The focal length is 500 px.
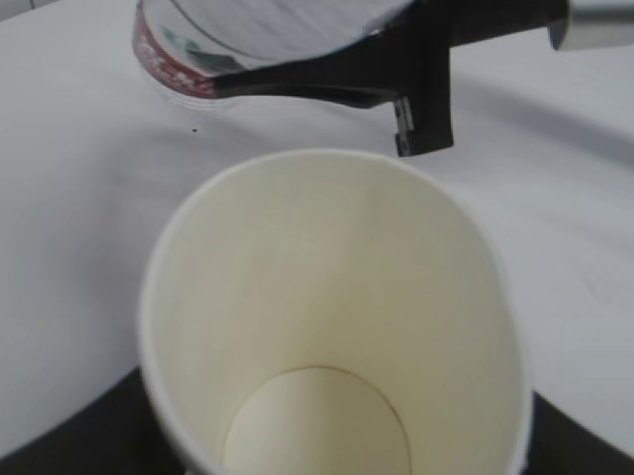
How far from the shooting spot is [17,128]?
0.271 m

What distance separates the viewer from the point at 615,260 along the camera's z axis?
0.292 metres

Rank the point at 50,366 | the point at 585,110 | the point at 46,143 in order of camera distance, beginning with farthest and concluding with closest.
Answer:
the point at 585,110 → the point at 46,143 → the point at 50,366

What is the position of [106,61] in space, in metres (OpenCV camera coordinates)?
(-0.135, -0.113, 0.323)

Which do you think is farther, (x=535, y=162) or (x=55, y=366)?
(x=535, y=162)

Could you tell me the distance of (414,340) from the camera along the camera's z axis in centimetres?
12.6

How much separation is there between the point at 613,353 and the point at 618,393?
0.071ft

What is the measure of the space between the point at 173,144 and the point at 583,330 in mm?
238

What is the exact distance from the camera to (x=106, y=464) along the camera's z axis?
69 millimetres

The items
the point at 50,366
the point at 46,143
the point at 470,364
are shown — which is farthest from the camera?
the point at 46,143

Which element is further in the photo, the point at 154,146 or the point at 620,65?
the point at 620,65

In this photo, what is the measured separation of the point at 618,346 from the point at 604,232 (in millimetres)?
83

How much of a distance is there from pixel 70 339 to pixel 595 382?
23.1 cm

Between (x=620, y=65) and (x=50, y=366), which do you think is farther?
(x=620, y=65)

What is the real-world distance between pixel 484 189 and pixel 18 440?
0.878ft

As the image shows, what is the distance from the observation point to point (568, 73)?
1.439ft

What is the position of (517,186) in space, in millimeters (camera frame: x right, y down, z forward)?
(129, -33, 323)

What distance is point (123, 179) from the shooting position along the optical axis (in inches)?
10.30

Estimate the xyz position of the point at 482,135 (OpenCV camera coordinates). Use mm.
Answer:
(117, -72, 352)

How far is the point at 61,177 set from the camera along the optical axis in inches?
10.02

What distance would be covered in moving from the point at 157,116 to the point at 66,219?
8.9 cm

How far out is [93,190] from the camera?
0.831 ft

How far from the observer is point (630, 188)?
13.52 inches
